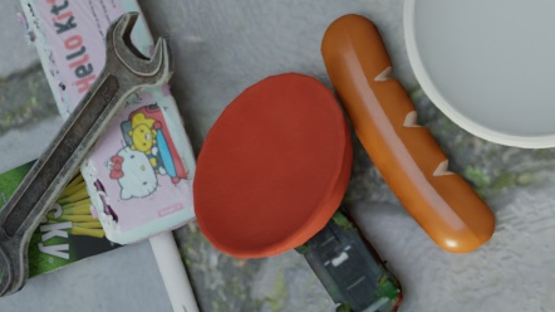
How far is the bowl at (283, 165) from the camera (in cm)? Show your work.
Opposite edges: (272, 76), (272, 256)
Real size ≈ 11.4 cm
Size in pixels = 256 - 76 = 180 px
Focal length ≈ 1150 px
Depth = focal length · real size / size in pixels = 1150 · 11.4 / 180 = 72.8 cm
